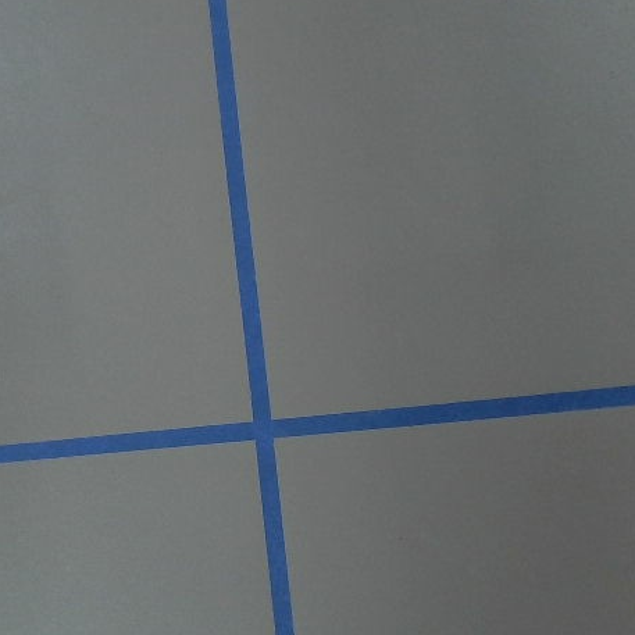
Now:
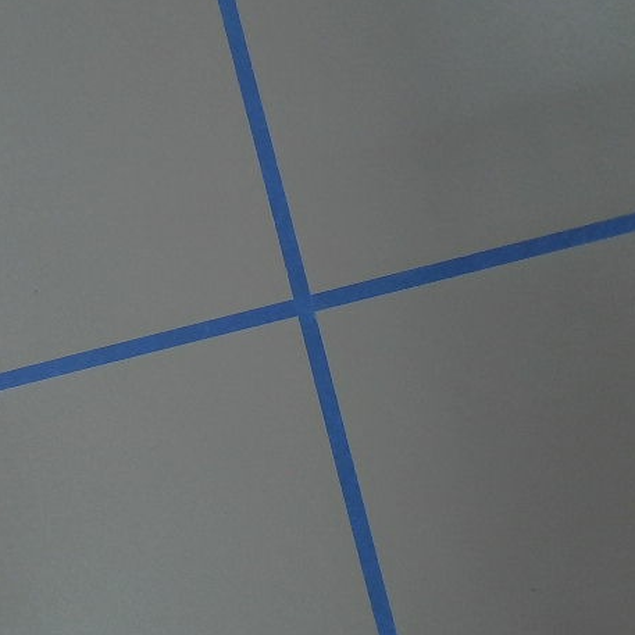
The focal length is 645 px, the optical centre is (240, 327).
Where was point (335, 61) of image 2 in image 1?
[330, 177]
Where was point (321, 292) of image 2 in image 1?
[282, 419]
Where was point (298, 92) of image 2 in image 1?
[287, 205]
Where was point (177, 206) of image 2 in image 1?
[148, 307]
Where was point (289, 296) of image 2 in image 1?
[249, 418]
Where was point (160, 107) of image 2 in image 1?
[145, 203]
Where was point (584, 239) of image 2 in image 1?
[573, 405]
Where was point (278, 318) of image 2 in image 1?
[235, 439]
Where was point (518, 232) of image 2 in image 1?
[502, 387]
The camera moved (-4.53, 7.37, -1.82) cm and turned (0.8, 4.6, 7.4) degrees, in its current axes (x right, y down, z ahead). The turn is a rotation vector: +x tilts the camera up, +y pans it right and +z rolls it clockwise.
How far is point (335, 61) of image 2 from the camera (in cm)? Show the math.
Same point in image 1: (330, 177)
Lens distortion: small
Without the rotation = (330, 177) rotated by (-0.8, -4.6, -7.4) degrees = (258, 181)
Parallax in y = 181 - 61 = 120 px
Pixels from centre = 181 - 327 = -146 px
Depth = (focal length * move down - pixels from centre * move ahead) / parallax = (645 * 7.37 - (-146) * (-1.82)) / 120 = (4753.65 - 265.72) / 120 = 4487.93 / 120 = 37.4 cm
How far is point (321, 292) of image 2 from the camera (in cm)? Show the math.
Same point in image 1: (282, 419)
Lens distortion: small
Without the rotation = (282, 419) rotated by (-0.8, -4.6, -7.4) degrees = (242, 425)
Parallax in y = 425 - 292 = 133 px
Pixels from centre = 425 - 327 = 98 px
Depth = (focal length * move down - pixels from centre * move ahead) / parallax = (645 * 7.37 - 98 * (-1.82)) / 133 = (4753.65 - (-178.36)) / 133 = 4932.01 / 133 = 37.1 cm
